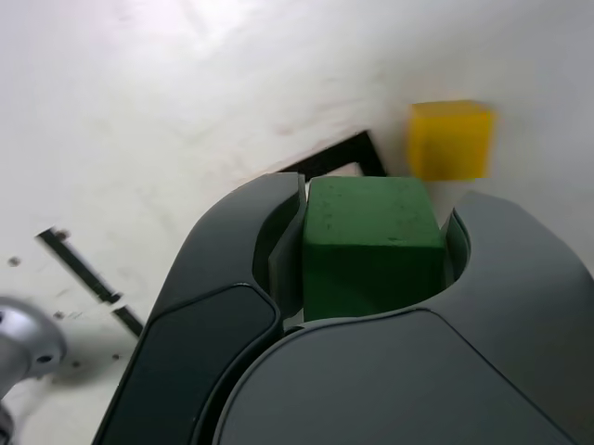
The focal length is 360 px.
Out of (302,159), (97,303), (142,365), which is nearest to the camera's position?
(142,365)

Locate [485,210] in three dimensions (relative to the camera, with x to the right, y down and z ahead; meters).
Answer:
(0.047, -0.003, 0.089)

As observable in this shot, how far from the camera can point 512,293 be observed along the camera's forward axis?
66 mm

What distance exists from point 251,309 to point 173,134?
216 mm

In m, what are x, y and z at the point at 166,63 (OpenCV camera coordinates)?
(-0.083, -0.103, 0.233)

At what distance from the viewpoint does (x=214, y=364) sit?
62 mm

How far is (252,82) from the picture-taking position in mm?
234

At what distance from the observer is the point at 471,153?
0.206 metres

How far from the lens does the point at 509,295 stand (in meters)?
0.066

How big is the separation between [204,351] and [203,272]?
0.067 ft

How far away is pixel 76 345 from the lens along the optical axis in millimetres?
376

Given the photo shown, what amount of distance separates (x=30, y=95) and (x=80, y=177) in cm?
6.3

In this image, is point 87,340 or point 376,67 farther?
point 87,340

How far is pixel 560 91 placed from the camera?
0.221 meters

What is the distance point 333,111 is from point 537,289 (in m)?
0.193

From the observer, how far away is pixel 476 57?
216 mm

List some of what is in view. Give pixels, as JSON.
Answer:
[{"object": "green cube", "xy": [371, 242]}]

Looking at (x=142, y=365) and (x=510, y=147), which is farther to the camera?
(x=510, y=147)
